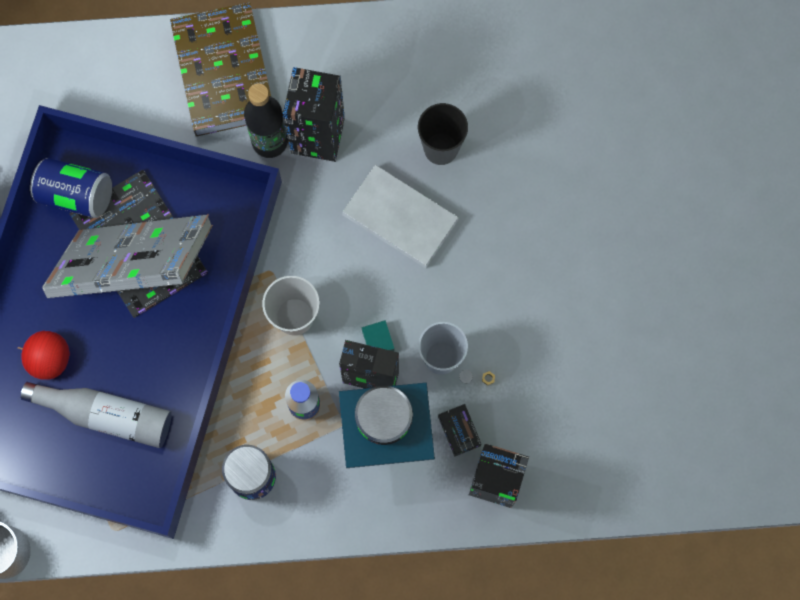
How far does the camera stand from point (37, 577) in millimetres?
2552

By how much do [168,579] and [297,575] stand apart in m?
0.266

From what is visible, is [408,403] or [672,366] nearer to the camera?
[408,403]

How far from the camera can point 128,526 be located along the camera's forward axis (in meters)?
2.568

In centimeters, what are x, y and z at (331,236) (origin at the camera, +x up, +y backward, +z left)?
(10.3, -267.0, 11.1)

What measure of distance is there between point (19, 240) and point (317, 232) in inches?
18.97

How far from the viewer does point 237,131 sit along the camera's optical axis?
8.886ft

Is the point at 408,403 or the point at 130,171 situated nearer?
the point at 408,403

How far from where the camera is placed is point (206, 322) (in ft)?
8.649

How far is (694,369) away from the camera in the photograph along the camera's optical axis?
103.33 inches

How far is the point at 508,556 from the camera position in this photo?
341.1 cm

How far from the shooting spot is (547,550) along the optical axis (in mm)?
3414

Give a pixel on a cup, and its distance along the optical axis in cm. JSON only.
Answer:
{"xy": [291, 304], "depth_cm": 264.1}

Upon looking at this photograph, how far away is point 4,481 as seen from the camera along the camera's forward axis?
2.581 meters

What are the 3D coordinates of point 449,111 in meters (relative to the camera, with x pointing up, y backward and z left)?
(0.300, -2.620, -0.079)

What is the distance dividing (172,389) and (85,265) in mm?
241

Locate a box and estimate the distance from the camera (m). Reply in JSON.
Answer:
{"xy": [368, 365], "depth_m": 2.446}

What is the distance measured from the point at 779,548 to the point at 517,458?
1155mm

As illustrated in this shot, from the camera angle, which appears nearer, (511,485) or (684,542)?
(511,485)
